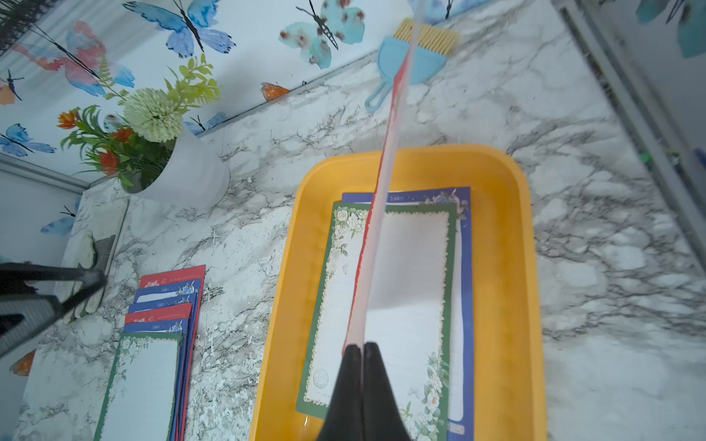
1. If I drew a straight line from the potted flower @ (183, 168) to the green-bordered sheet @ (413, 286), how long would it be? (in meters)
0.366 m
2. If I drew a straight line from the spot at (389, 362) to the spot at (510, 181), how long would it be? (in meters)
0.216 m
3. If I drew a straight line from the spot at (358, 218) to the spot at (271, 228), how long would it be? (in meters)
0.152 m
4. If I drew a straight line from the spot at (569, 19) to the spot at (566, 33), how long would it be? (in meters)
0.022 m
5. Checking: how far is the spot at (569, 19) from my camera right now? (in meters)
0.317 m
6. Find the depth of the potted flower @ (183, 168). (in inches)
14.6 in
